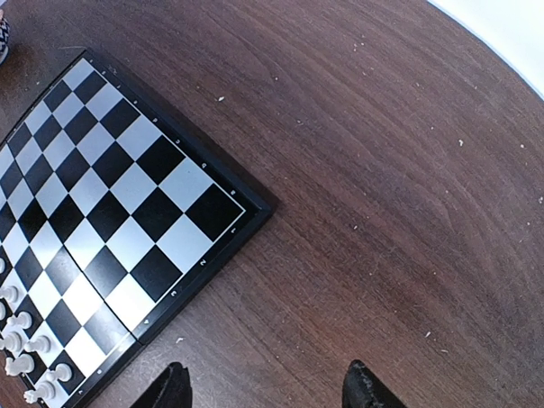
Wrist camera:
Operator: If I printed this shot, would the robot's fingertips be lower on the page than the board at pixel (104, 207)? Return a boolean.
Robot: True.
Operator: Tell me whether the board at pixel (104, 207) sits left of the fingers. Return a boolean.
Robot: True
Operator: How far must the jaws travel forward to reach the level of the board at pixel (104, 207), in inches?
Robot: 5.8 inches.
